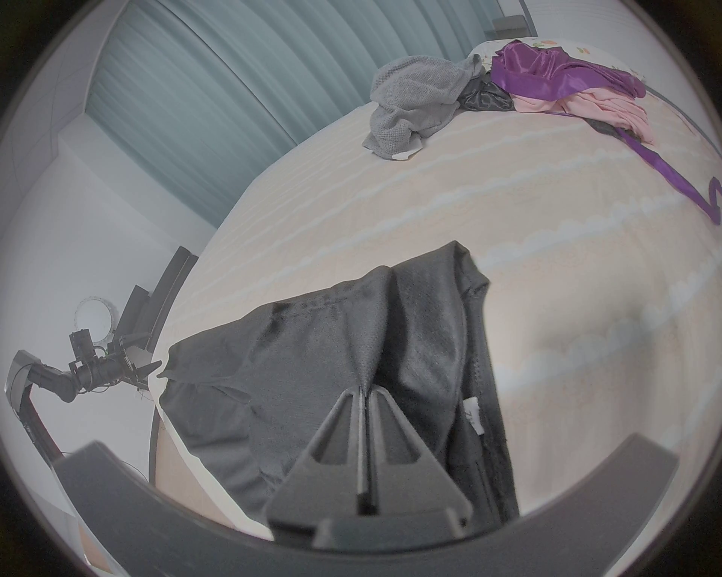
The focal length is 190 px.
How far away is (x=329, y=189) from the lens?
0.310m

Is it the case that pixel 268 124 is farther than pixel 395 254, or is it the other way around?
pixel 268 124

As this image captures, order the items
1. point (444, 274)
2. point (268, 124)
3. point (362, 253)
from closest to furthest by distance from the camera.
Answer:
point (444, 274), point (362, 253), point (268, 124)

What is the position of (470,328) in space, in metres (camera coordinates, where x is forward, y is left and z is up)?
(0.099, -0.062, -0.022)

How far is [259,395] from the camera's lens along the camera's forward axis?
0.461 feet

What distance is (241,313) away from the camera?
0.256 meters

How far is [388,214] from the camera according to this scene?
0.638 feet

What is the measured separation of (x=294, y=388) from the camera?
5.02 inches

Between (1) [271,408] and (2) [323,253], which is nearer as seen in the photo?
(1) [271,408]

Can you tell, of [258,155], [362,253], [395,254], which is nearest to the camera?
[395,254]

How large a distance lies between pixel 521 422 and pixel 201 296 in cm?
64.0

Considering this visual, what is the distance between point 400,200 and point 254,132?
1720mm

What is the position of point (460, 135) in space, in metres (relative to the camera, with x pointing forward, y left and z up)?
(0.211, -0.141, 0.215)

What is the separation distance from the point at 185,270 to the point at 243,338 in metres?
2.378

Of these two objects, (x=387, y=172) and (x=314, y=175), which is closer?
(x=387, y=172)

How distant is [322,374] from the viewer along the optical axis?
0.123 m

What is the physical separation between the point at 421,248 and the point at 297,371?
135 mm

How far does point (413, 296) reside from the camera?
115 mm

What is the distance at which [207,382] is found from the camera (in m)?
0.198

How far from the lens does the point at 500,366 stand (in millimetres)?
87

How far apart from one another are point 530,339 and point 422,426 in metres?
0.075

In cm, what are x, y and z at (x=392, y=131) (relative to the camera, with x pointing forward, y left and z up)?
(21.5, -4.2, 20.9)

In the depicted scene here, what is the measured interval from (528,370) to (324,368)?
4.80 inches
